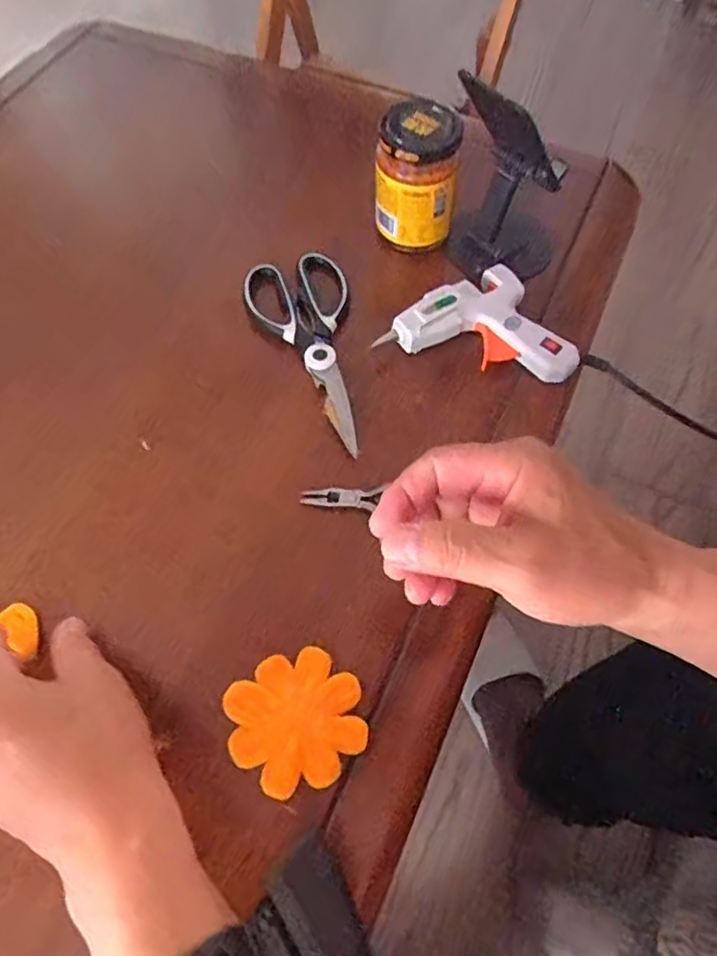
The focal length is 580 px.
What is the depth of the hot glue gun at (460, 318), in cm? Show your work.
Opposite edges: (392, 322), (580, 363)
Actual size ~ 15.0 cm
Size in the image = sqrt((580 - 392)**2 + (363 - 322)**2) = 192 px
Depth = focal length * actual size / size in the image = 580 * 15.0 / 192 = 45.3 cm
